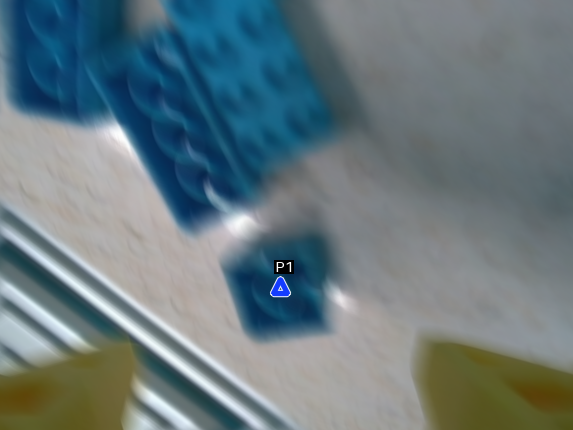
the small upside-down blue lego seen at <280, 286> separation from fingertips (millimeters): 52
